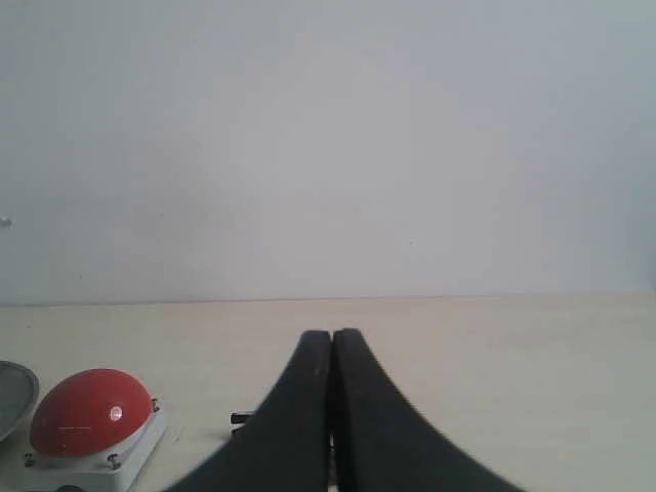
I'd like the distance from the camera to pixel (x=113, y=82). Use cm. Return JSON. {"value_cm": 62.5}
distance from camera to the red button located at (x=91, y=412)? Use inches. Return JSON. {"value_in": 15.4}
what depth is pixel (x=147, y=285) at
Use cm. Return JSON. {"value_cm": 72.1}
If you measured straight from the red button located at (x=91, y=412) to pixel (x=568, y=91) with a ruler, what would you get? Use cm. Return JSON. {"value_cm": 60.5}
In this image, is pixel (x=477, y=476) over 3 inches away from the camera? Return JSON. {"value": false}
